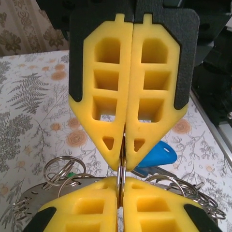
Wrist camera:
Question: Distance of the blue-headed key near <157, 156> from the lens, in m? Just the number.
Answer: 0.085

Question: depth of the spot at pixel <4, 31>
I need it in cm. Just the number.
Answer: 57.8

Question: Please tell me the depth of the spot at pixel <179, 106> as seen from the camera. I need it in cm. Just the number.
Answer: 7.8

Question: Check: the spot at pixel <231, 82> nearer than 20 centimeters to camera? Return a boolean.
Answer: false

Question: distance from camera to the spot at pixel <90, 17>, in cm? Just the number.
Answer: 7.7

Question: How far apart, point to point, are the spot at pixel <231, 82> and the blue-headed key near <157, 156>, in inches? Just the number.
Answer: 15.7

